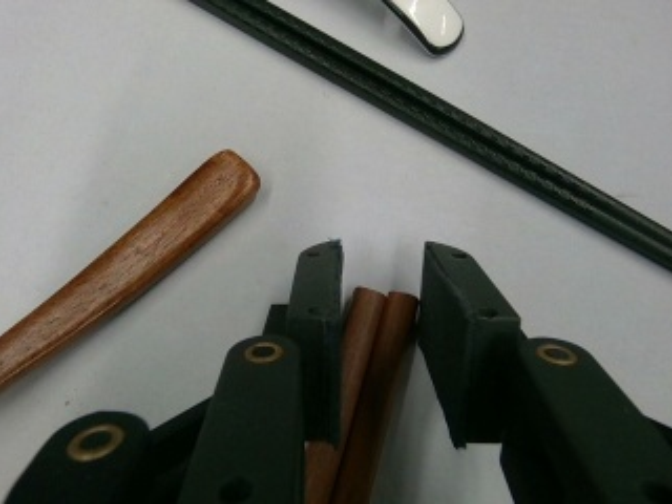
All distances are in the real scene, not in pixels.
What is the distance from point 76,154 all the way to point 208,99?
0.041m

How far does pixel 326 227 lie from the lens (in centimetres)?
12.2

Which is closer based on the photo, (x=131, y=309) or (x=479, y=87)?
(x=131, y=309)

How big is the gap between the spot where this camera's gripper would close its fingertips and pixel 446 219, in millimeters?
26

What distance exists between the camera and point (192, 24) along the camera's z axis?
0.147 metres

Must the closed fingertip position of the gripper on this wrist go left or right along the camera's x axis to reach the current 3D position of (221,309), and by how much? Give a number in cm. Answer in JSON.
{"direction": "left", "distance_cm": 4.0}

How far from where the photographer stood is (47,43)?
0.144 m

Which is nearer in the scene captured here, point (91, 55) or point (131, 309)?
point (131, 309)

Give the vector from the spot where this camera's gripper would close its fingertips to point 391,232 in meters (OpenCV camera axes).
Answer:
(0.003, -0.012, 0.009)

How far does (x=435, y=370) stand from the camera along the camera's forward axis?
0.084 metres

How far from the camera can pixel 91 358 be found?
4.34 inches

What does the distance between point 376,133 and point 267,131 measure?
0.104 feet

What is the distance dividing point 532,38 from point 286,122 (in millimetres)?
84

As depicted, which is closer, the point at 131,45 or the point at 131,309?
the point at 131,309

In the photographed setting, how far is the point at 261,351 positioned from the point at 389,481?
0.053 metres

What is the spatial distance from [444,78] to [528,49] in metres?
0.030

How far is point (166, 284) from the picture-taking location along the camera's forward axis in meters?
0.117

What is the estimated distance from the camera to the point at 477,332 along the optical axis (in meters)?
0.069

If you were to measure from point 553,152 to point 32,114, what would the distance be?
153 millimetres

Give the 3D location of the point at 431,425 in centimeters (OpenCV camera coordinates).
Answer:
(2.2, 4.0, 10.4)

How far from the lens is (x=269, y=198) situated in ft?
0.410

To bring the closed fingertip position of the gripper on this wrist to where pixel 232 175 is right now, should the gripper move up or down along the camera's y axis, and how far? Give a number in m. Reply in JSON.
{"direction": "up", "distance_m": 0.027}

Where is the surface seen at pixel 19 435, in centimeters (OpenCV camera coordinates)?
(-7.2, 4.2, 10.4)

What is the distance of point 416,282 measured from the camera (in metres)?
0.116

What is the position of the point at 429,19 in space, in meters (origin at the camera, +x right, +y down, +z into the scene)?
(0.028, -0.070, 0.136)
